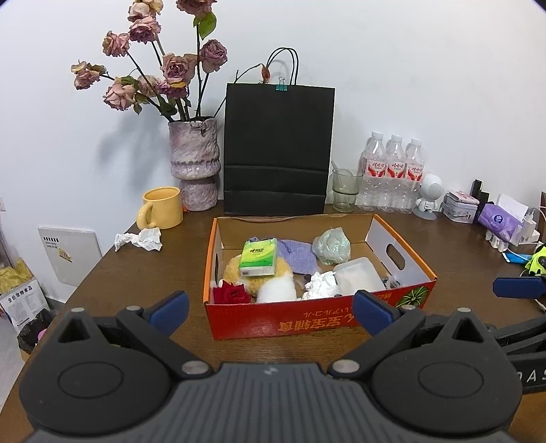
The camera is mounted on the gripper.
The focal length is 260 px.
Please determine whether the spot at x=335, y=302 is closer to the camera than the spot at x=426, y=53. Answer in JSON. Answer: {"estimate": true}
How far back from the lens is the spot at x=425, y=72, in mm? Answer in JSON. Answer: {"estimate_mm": 566}
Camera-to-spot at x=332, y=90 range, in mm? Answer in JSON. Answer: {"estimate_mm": 519}
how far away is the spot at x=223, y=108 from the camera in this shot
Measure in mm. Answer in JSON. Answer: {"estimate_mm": 649}
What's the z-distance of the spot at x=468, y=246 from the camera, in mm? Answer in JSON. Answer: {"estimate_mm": 551}
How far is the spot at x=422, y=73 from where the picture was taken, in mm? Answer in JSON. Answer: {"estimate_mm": 568}
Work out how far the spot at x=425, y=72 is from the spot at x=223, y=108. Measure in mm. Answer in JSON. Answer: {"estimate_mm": 605}
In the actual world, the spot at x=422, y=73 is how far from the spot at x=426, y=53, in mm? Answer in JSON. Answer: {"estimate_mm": 71}
